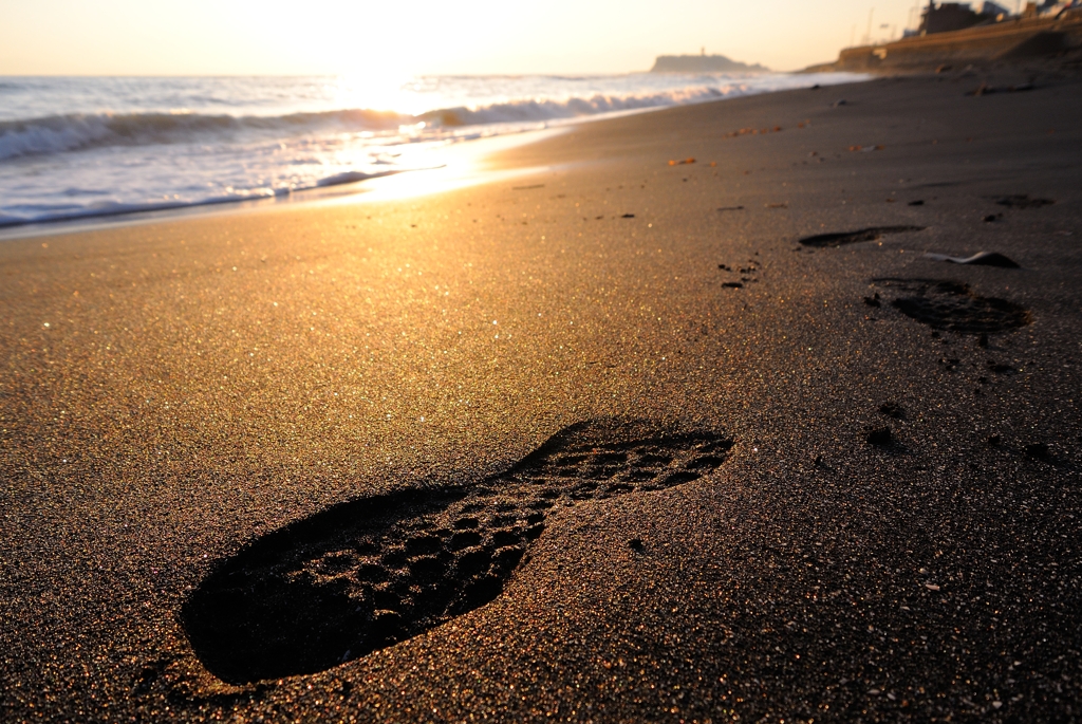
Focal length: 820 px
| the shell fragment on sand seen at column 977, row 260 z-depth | 932mm |
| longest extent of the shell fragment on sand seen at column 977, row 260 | 110mm |
